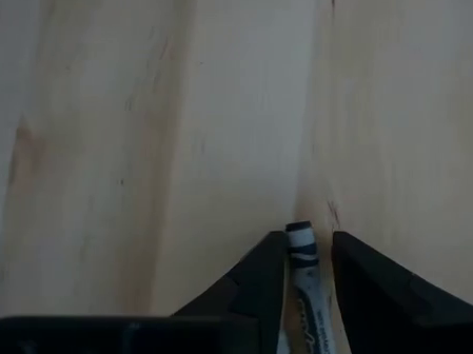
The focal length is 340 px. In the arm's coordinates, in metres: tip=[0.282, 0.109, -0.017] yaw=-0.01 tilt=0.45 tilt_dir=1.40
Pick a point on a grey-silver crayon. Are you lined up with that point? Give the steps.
Grey-silver crayon: pixel (303, 269)
Going straight down, the gripper lands at: (310, 242)
Error right in the image ≈ -0.004 m
Error up in the image ≈ -0.007 m
Image right, in the arm's axes = (cos(yaw), sin(yaw)) = (cos(-0.01), sin(-0.01)) = (1.000, -0.010)
Image up, in the arm's axes = (-sin(yaw), cos(yaw)) = (0.010, 1.000)
Move = error right × image right + error up × image up = -0.004 × (1.000, -0.010) + (-0.007) × (0.010, 1.000) = (-0.004, -0.007) m
New position = tip + move = (0.282, 0.109) + (-0.004, -0.007) = (0.278, 0.102) m
Length of the move = √((-0.004)² + (-0.007)²) = 0.008 m
Lined up (within 0.02 m)? 0.008 < 0.02, so yes
